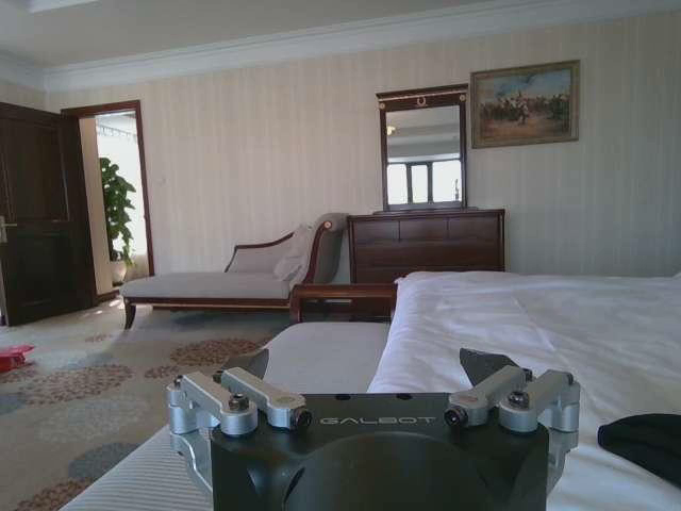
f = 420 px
Comparing the duvet at (532, 318) and the black clothes at (643, 443), the smaller distance from the camera belongs to the black clothes.
Seen from the camera, the surface at (641, 367) lies at a depth of 0.66 metres.
The surface at (297, 146) sits 3.76 metres from the camera.
In the real scene, the black clothes at (643, 443) and the duvet at (532, 318) are separated by 0.55 metres, point to point.
The distance between the lens and the surface at (548, 215) is 3.37 metres.
The depth at the surface at (47, 51) is 3.76 metres.
The depth at the surface at (148, 264) is 4.24 metres.
As far as I can tell, the surface at (246, 139) is 3.85 metres from the camera.
